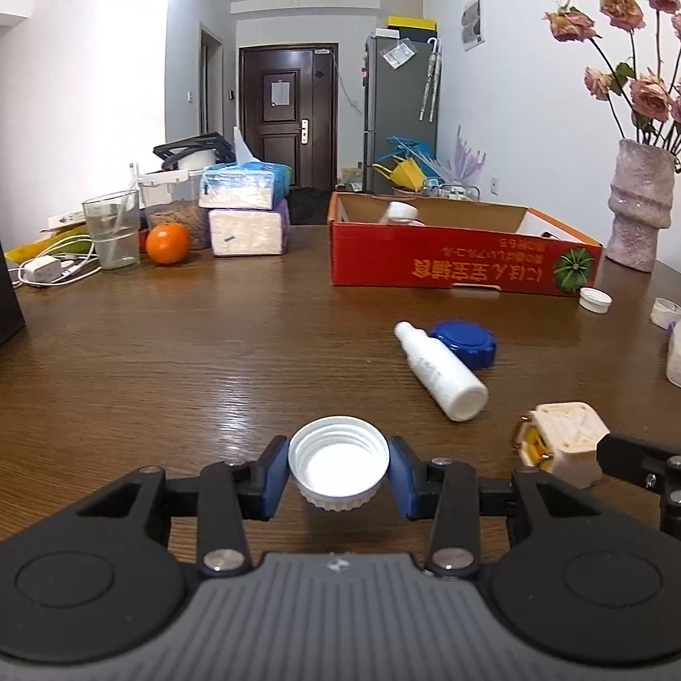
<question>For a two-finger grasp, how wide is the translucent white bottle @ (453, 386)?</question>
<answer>That'd be about 0.028 m.</answer>
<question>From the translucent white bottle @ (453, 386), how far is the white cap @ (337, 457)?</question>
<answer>Estimated: 0.105 m.</answer>
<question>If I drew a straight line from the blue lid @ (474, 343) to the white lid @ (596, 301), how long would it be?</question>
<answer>Somewhere around 0.224 m.</answer>
